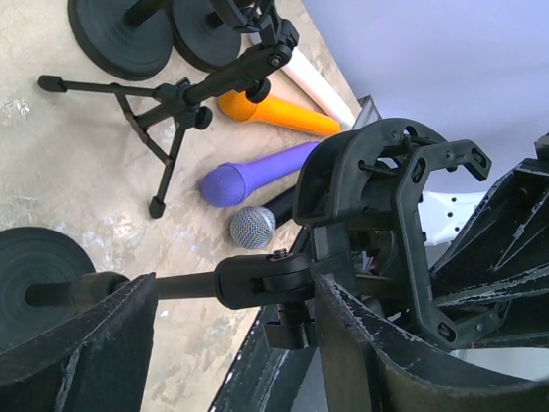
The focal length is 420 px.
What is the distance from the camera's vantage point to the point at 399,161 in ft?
0.574

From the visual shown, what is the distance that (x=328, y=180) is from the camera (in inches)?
6.59

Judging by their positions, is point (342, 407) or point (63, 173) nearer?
point (342, 407)

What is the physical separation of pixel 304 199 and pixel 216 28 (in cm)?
40.1

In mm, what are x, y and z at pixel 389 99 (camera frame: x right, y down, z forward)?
(208, -193, 776)

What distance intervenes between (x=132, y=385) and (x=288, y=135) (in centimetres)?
52.0

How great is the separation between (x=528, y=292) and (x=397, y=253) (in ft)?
0.176

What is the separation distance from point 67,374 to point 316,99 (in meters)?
0.621

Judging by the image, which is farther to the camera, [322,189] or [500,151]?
[500,151]

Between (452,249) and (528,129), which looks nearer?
(452,249)

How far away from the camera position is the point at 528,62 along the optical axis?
0.641 meters

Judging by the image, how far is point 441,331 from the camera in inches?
6.53

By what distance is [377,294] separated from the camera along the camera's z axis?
0.556 ft

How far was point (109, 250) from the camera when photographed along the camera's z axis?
38.5 centimetres

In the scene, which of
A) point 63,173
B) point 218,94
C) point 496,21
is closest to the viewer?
point 218,94

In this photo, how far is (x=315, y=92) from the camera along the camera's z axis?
0.641m

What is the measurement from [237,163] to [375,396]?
413mm

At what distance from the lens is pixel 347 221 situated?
16.6 centimetres

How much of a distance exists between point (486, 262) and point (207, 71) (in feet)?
1.350

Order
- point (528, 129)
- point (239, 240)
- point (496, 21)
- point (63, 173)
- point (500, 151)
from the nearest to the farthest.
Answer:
point (63, 173)
point (239, 240)
point (496, 21)
point (528, 129)
point (500, 151)

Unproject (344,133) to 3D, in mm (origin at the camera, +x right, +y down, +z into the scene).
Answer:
(28, -29, 171)

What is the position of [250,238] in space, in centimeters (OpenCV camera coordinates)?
(-2.7, 3.7, 47.4)

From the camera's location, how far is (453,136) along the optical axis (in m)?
0.777
